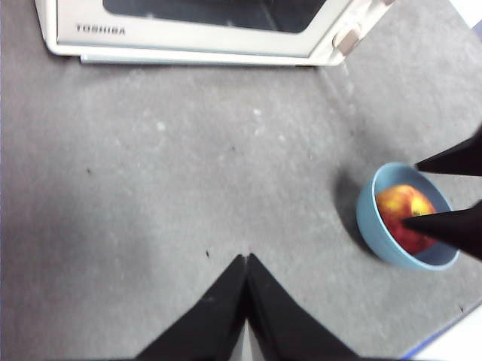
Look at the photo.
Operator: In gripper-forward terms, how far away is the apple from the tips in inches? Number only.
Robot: 8.7
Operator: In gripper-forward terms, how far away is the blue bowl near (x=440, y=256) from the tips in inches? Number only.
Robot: 8.2
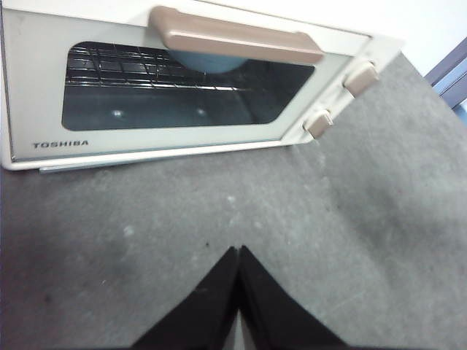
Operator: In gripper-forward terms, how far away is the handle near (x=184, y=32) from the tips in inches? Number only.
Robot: 4.1
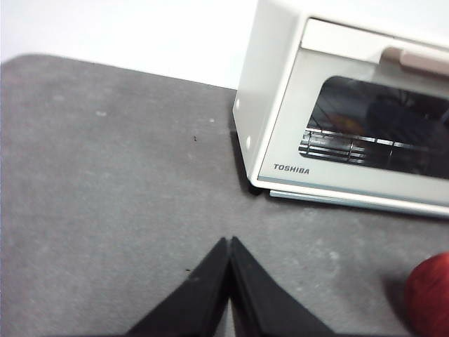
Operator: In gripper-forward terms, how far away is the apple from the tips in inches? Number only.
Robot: 3.8
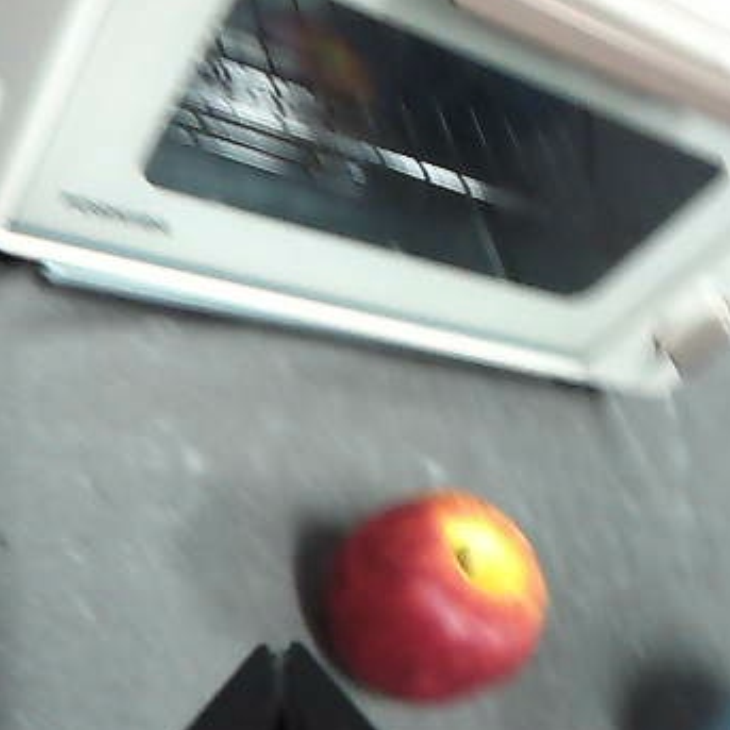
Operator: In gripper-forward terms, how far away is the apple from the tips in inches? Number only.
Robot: 6.7
